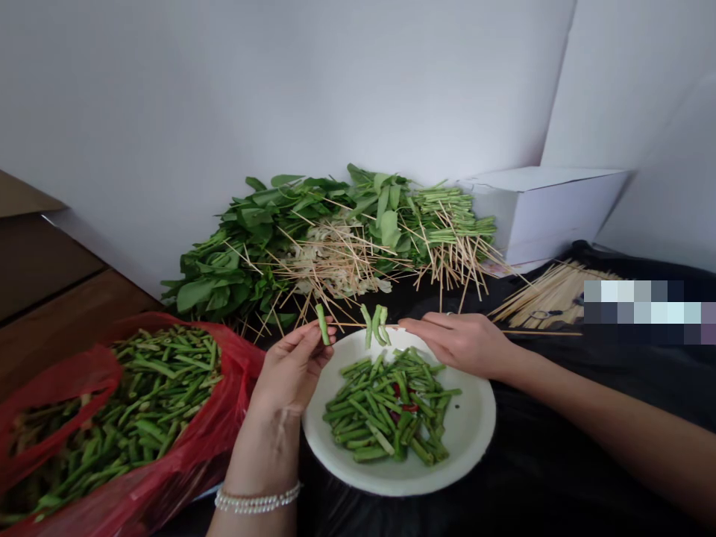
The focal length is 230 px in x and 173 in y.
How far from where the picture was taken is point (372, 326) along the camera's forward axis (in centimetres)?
28.2

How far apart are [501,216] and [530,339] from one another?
1.067 ft

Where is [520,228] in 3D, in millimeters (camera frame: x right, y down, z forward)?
(322, -105, 457)

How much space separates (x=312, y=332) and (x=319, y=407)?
0.12 m

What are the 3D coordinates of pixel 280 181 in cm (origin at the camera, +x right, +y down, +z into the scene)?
(-15.1, -22.6, 46.5)

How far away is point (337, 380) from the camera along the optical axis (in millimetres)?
329

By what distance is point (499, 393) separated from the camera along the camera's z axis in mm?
272

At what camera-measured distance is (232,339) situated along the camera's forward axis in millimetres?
340

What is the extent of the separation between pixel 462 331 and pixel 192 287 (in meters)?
0.48

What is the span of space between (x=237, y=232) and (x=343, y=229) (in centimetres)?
23.9

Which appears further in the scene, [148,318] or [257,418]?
[148,318]

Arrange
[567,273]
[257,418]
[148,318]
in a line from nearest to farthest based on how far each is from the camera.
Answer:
1. [257,418]
2. [148,318]
3. [567,273]

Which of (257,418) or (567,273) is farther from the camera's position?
(567,273)

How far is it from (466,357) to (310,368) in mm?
180

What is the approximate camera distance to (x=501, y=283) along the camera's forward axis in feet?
1.50

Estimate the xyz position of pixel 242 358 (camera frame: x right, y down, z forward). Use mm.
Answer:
(-154, 159, 309)

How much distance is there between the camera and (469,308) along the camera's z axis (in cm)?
42.0

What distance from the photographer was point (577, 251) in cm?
48.0

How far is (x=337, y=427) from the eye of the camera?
26.7 cm

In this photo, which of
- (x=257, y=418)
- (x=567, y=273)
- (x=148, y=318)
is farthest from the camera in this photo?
(x=567, y=273)

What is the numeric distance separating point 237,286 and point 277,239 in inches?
6.39

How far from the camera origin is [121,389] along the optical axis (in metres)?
0.32
